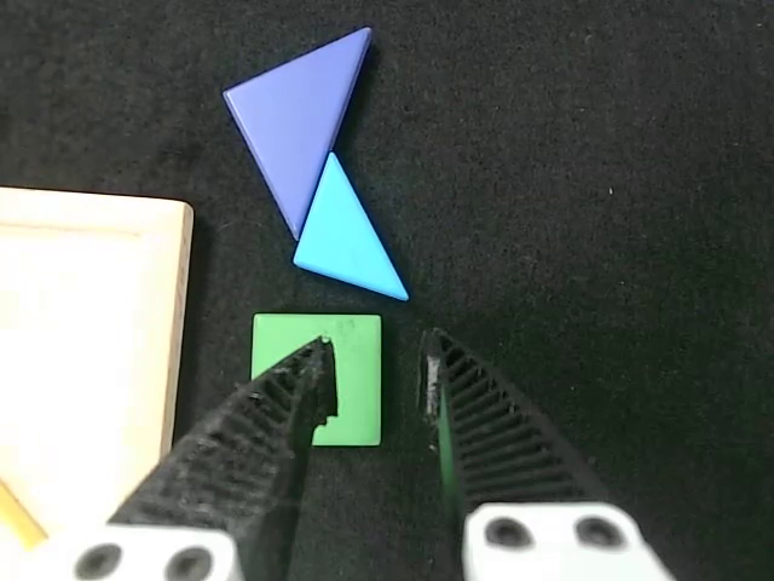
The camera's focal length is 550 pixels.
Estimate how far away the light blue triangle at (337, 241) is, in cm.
15.8
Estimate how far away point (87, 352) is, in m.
0.159
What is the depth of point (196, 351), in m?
0.161
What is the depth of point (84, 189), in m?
0.166
